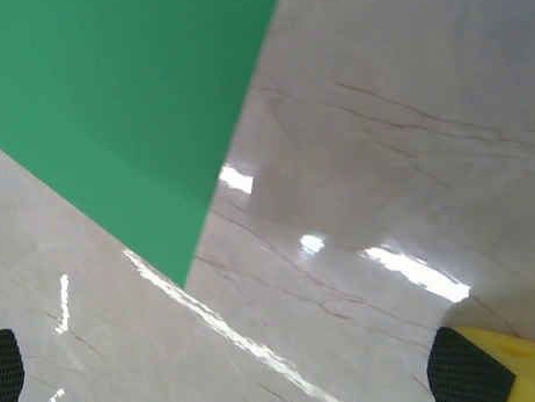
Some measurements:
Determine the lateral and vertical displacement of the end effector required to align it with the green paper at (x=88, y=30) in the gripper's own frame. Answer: 3.7 centimeters to the left / 5.4 centimeters up
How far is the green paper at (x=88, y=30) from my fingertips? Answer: 9.0 centimeters
